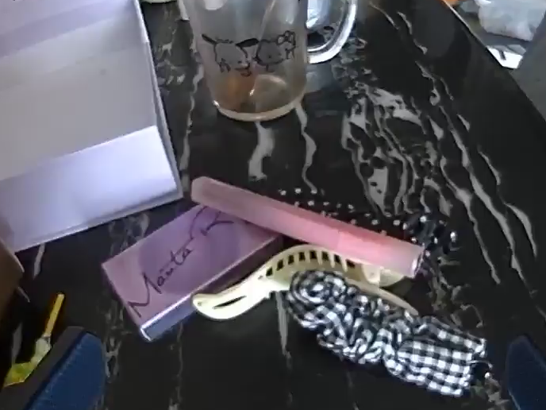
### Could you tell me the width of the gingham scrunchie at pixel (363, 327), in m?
0.030 meters

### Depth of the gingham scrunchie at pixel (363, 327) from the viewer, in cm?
20.9 centimeters

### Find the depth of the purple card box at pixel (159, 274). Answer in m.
0.246 meters

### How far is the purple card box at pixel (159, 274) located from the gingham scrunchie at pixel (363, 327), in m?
0.110 meters

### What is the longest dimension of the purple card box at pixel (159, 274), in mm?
81 millimeters

